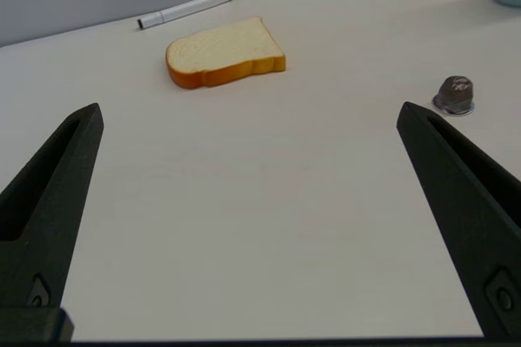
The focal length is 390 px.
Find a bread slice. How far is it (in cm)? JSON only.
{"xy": [229, 52], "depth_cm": 46.5}
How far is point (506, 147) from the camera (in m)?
0.33
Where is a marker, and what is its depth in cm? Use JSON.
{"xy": [208, 2], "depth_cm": 61.0}
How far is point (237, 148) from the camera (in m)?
0.38
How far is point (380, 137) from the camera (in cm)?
35.7
